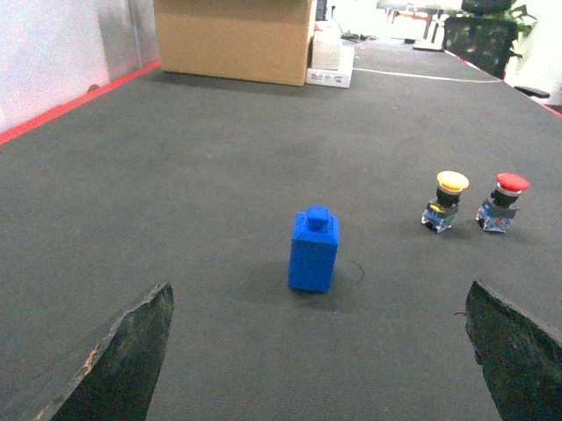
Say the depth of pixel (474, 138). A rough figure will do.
83 cm.
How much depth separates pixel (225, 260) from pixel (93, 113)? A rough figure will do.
40 cm.
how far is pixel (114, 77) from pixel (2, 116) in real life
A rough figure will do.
42 cm.
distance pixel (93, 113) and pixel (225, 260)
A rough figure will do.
60 cm.
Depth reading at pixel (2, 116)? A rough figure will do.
70 cm.
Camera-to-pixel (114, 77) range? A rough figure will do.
106 cm.
